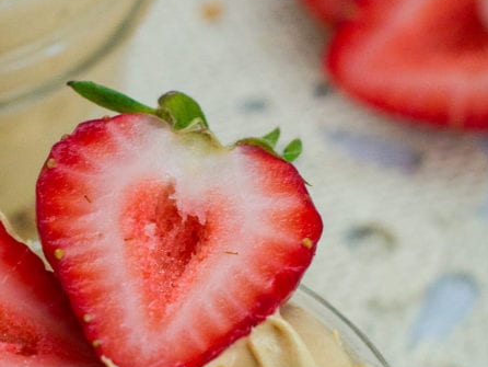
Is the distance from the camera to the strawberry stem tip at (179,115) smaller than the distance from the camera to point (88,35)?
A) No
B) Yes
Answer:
B
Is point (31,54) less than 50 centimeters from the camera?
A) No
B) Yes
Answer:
B
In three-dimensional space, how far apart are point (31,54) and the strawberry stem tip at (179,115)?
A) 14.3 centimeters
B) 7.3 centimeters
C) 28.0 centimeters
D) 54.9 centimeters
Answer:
B
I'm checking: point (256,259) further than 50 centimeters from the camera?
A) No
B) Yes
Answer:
A
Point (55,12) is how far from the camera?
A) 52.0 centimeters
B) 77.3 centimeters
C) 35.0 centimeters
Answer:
C
